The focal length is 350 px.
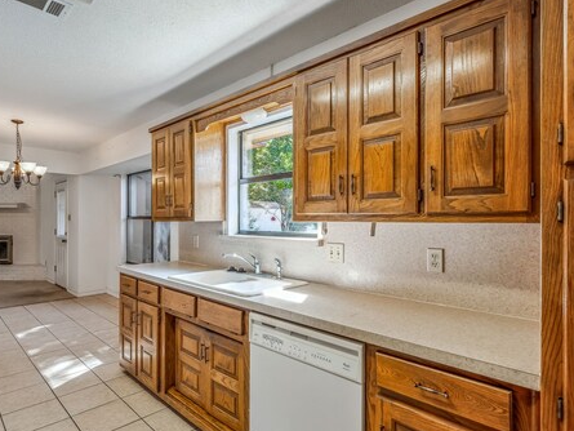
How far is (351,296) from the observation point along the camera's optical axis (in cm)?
197

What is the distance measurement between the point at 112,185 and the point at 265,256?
4.49 meters

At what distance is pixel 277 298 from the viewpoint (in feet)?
6.09

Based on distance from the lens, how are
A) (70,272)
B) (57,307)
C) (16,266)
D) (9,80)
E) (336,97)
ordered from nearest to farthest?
1. (336,97)
2. (9,80)
3. (57,307)
4. (70,272)
5. (16,266)

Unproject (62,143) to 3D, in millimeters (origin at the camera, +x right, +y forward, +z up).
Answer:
(-3379, 4925, 1074)

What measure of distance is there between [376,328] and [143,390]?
7.05 ft

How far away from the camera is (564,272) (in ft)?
3.30

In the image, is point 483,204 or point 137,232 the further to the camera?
point 137,232

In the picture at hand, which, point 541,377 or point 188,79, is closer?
point 541,377

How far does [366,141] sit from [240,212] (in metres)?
1.57

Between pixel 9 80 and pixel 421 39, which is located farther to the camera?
pixel 9 80

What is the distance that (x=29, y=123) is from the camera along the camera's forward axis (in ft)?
12.5

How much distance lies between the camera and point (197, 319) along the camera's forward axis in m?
2.12

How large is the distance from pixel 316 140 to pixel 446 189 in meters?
0.70

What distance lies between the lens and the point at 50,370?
2.89 metres

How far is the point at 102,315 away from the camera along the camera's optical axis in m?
4.60

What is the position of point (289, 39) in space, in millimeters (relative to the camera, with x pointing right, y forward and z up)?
(5, 2202, 1095)

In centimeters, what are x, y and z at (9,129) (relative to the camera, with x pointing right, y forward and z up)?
(-346, 402, 107)

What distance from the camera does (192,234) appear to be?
132 inches

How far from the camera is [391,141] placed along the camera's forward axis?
5.35ft

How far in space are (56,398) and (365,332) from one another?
2490 mm

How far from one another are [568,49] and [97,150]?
18.1 feet

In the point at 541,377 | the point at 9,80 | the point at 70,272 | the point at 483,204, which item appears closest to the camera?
the point at 541,377
